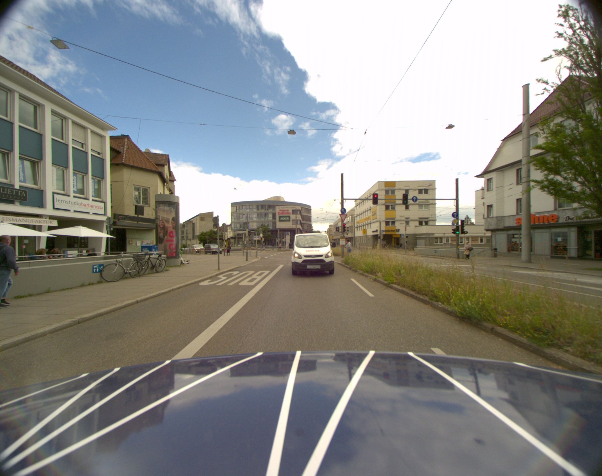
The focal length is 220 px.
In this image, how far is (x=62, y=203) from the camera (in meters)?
13.1

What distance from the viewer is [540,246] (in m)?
19.8

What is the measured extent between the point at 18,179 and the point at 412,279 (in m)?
18.9

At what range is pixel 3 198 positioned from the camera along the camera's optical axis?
10428 mm

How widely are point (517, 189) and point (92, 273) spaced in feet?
108

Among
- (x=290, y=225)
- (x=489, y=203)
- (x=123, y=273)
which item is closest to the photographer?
(x=123, y=273)

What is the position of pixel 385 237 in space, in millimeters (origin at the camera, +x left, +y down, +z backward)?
(-20491, -47, -52434)

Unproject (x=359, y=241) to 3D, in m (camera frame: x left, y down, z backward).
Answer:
(-17.99, 1.09, -67.01)

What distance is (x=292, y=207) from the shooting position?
2970 inches

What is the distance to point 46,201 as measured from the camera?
12.2m

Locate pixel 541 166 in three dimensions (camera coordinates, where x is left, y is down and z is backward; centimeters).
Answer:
(-1410, -415, -1293)

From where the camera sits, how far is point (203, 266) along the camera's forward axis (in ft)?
51.4

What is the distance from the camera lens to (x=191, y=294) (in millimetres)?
7135

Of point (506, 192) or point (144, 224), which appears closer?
point (144, 224)

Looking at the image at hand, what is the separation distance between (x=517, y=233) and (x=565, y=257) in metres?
4.42

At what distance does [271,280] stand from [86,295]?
607 cm

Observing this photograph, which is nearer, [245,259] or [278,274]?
[278,274]

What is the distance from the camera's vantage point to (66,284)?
22.3ft

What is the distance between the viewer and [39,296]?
6127 mm

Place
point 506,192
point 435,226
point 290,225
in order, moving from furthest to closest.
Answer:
point 290,225
point 435,226
point 506,192

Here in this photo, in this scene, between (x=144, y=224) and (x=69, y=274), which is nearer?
(x=69, y=274)

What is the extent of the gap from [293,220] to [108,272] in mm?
67743

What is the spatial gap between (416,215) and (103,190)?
5062 centimetres
